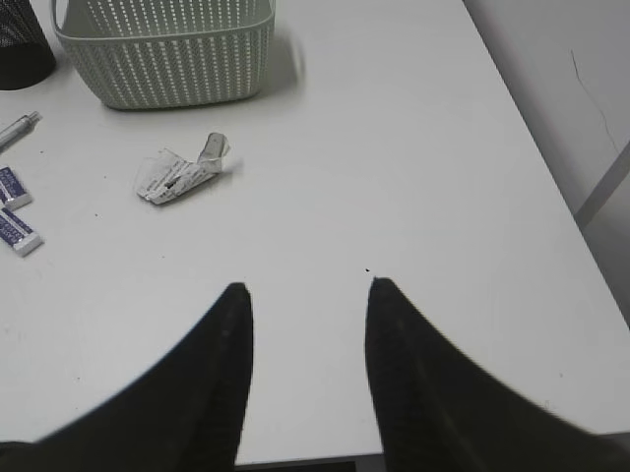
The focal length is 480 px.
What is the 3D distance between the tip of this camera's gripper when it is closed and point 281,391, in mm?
230

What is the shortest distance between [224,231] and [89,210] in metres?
0.12

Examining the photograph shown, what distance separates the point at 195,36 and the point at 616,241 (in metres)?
0.41

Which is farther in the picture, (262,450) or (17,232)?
(17,232)

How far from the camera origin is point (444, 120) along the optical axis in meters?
0.51

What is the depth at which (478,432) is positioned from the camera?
63 millimetres

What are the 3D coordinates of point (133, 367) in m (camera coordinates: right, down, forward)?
(-0.128, 0.104, 0.340)

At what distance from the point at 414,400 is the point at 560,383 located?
1.022 ft

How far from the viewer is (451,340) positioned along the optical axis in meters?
0.35

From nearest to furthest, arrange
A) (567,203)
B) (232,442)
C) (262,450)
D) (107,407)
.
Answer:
(107,407) < (232,442) < (262,450) < (567,203)

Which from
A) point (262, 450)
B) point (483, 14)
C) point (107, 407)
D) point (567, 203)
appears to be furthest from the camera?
point (483, 14)

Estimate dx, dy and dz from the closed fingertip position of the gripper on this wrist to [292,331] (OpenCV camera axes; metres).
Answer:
(-0.017, 0.058, 0.236)

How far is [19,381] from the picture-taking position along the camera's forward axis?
1.091ft

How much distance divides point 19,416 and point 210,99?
32.6cm

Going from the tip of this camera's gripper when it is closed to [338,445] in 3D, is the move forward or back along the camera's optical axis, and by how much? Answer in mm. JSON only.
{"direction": "forward", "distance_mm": 190}

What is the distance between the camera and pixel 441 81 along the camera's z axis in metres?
0.55

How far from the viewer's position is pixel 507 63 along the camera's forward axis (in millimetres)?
593

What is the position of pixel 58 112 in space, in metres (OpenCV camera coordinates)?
(-0.266, -0.109, 0.502)

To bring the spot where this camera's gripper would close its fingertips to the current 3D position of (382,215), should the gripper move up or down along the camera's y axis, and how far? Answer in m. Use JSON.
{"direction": "up", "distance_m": 0.028}

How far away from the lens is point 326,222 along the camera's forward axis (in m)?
0.42

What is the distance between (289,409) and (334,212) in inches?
6.72

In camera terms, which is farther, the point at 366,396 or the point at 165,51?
the point at 165,51

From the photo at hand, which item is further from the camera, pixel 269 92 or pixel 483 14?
pixel 483 14

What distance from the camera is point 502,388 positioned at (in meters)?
0.07

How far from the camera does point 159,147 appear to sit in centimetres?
47.6

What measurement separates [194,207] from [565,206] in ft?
1.08

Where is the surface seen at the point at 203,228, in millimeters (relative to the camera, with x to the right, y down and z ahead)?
(-97, 9, 413)
